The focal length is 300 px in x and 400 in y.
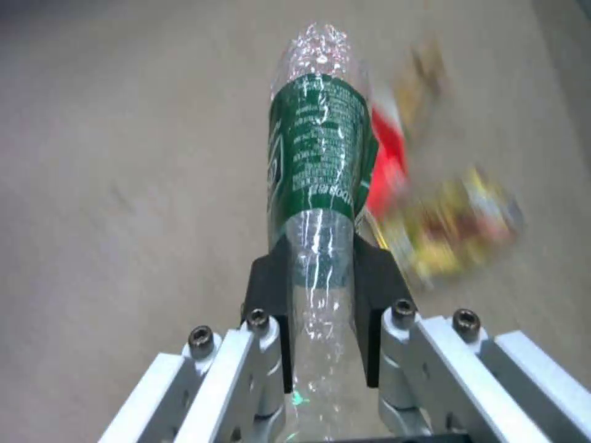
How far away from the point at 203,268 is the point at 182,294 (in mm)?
32

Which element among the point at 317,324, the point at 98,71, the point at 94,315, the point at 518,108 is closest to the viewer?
the point at 317,324

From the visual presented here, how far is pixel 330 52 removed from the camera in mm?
134

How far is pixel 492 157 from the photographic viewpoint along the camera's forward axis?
0.469 meters

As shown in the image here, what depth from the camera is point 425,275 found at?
1.066ft

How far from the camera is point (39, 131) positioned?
511 millimetres

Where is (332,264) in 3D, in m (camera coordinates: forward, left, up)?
(0.112, -0.014, -0.013)

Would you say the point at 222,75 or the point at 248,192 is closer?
the point at 248,192

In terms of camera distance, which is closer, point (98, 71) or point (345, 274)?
point (345, 274)

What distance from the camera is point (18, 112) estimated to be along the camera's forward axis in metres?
0.546

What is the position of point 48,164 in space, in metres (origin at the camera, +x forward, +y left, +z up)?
(0.457, 0.375, 0.062)

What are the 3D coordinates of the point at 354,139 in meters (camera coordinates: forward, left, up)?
(0.130, -0.025, 0.025)

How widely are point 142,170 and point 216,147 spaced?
0.365ft

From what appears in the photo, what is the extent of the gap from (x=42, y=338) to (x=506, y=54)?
3.059ft

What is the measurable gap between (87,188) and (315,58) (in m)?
0.421

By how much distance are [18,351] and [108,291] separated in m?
0.080

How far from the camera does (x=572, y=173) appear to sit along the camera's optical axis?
0.446 meters

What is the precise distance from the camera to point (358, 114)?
0.133m

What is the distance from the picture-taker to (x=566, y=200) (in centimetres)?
41.2

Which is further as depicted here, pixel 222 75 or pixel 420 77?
pixel 222 75

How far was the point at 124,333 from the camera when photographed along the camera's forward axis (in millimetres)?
296

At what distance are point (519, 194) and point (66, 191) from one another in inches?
24.89

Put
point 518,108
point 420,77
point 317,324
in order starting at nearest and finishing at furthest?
1. point 317,324
2. point 420,77
3. point 518,108
